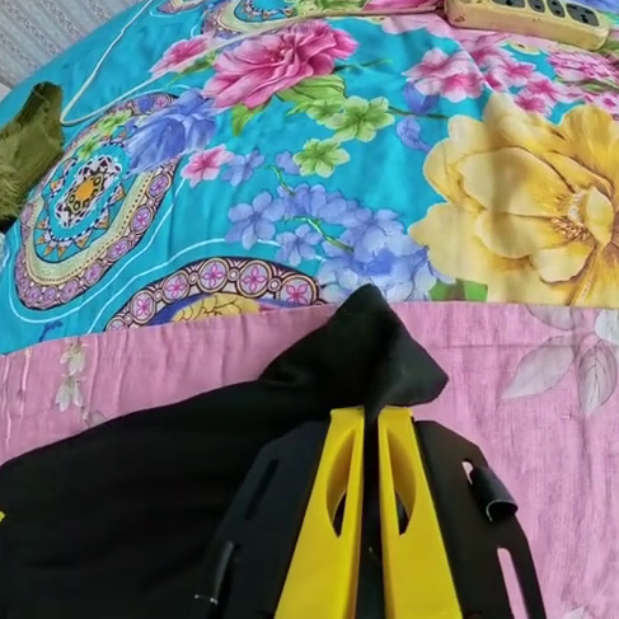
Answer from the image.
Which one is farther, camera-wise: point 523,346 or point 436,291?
Point 436,291
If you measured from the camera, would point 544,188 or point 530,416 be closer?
Point 530,416
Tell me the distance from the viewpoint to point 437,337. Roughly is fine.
Roughly 209 mm
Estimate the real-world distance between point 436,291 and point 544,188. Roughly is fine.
Roughly 121 mm
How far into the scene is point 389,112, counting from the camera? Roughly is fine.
Roughly 291 mm
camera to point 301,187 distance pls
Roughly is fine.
Roughly 289 mm
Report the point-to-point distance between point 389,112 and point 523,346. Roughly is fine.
Roughly 226 mm
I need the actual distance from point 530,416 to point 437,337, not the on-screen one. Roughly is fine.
Roughly 74 mm
